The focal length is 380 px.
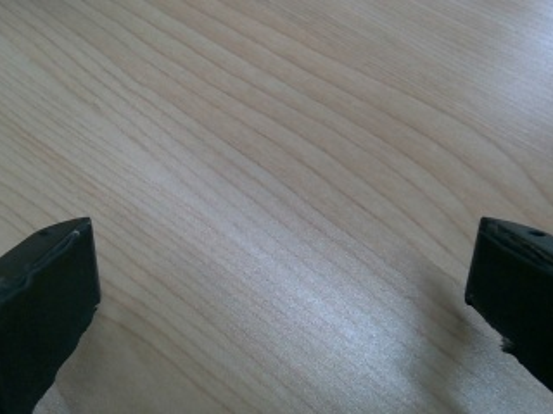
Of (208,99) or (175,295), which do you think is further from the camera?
(208,99)

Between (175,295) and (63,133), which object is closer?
(175,295)

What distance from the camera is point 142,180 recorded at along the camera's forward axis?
120mm

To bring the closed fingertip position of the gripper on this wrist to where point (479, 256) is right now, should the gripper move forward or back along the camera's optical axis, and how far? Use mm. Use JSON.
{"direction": "back", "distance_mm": 34}

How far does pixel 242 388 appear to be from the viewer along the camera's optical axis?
0.308 ft

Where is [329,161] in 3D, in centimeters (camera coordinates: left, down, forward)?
(-1.7, -1.5, 12.6)

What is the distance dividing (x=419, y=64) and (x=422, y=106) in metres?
0.021

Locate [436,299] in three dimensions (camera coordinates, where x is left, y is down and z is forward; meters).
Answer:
(-0.044, 0.026, 0.107)

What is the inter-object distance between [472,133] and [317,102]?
0.178ft

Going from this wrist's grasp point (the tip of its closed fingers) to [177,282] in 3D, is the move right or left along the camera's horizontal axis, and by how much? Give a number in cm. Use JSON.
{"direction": "left", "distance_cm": 2.9}

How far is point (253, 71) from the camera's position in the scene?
0.144m

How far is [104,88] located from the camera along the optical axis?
0.138 m

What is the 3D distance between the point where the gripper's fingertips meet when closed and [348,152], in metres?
0.038

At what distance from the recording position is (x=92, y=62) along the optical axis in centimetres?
14.4

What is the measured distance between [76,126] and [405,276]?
0.120m

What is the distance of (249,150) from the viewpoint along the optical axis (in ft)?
0.417

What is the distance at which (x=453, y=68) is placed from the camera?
0.487ft

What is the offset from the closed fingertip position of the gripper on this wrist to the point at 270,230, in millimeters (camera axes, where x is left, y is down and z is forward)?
(2, 1, 1)

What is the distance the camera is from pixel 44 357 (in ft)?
0.211

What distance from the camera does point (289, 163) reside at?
0.126 meters

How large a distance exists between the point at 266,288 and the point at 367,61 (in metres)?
0.098

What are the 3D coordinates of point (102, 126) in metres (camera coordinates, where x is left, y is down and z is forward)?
(0.062, -0.029, 0.130)

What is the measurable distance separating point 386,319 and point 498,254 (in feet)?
0.127

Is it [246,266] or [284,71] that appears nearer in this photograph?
[246,266]
